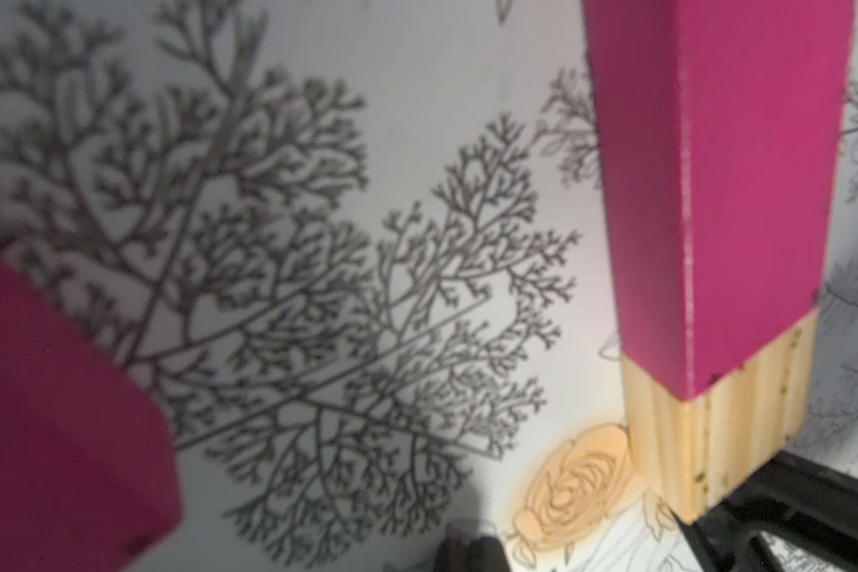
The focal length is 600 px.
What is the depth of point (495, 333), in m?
0.081
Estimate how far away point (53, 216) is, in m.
0.050
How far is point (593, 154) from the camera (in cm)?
7.7
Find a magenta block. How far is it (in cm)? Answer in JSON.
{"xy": [719, 7], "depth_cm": 5.8}
